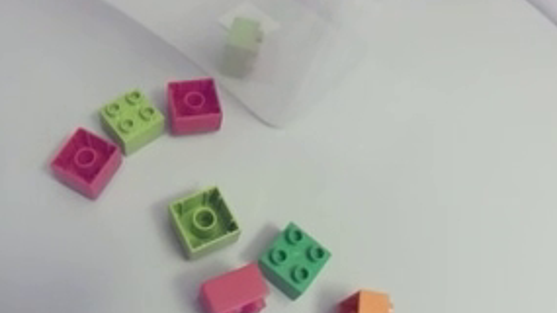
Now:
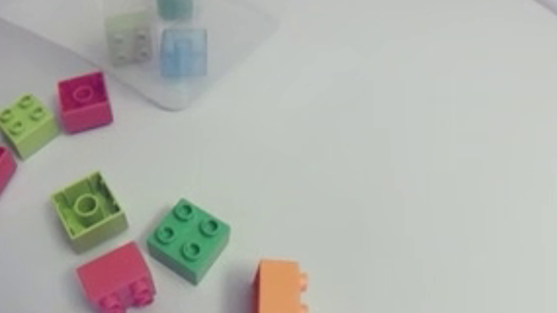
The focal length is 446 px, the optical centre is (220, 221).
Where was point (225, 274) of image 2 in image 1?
[319, 294]
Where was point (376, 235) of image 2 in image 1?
[438, 269]
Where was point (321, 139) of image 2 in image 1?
[401, 174]
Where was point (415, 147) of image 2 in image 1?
[475, 191]
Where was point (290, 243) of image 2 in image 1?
[371, 269]
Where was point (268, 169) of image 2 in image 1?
[357, 197]
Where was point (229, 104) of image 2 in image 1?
[324, 128]
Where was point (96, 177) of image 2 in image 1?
[214, 192]
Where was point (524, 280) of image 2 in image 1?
out of view
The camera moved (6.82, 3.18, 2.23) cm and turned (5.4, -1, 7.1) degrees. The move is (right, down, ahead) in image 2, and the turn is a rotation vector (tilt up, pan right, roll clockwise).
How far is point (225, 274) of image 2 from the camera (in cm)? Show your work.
Same point in image 1: (319, 294)
Lens distortion: small
Corrected for the turn = (319, 294) rotated by (-5.4, 1, -7.1) degrees = (340, 325)
Disparity in x = 340 - 225 = 115 px
Pixels from centre = 340 - 220 = 120 px
Depth = (focal length * move right - pixels from centre * move ahead) / disparity = (446 * 6.82 - 120 * 2.23) / 115 = (3041.72 - 267.6) / 115 = 2774.12 / 115 = 24.1 cm
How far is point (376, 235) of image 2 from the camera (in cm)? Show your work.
Same point in image 1: (438, 269)
Lens distortion: too large to triangulate
Depth ≈ 25.2 cm
